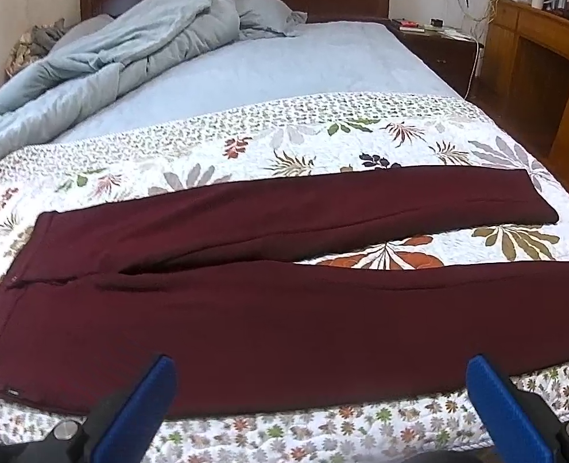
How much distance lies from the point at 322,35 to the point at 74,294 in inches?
55.84

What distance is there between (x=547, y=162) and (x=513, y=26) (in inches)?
34.06

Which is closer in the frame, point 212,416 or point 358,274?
point 212,416

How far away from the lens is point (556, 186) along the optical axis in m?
0.497

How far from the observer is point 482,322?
1.055 ft

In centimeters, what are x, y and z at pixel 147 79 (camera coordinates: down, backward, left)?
(-55.2, -113.0, 50.5)

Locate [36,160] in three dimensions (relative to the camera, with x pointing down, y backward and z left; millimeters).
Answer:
(-205, -779, 684)

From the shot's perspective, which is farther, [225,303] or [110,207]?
[110,207]

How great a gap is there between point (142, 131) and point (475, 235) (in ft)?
2.571

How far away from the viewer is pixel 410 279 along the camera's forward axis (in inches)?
14.79

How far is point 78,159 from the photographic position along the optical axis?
767 mm

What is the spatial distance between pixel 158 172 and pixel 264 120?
0.838 feet

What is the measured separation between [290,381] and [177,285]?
177 millimetres

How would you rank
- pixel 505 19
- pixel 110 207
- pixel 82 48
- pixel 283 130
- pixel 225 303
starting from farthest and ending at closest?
pixel 505 19
pixel 82 48
pixel 283 130
pixel 110 207
pixel 225 303

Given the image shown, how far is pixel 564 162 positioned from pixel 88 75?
2.124 meters

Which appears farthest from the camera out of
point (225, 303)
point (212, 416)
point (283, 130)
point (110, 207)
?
point (283, 130)

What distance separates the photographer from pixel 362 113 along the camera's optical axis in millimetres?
728

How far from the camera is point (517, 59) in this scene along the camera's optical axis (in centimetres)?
156.6

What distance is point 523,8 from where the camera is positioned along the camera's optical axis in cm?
136.7

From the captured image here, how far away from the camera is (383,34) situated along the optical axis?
1.451m

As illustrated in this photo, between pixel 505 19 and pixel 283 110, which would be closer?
pixel 283 110

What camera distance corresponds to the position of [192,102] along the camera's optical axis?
0.927 meters

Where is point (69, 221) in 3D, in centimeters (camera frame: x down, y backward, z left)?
(-2.4, -52.4, 36.9)
